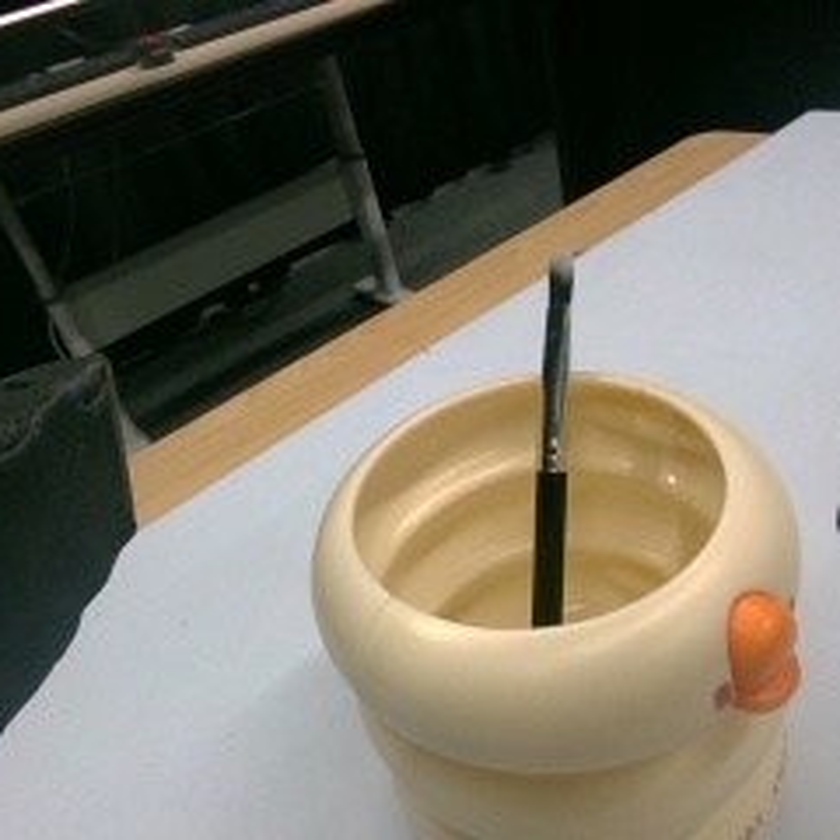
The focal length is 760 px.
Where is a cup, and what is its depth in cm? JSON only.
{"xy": [593, 726], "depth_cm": 12.8}
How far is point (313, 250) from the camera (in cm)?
217.7
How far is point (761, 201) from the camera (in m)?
0.482
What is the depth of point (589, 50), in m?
1.334
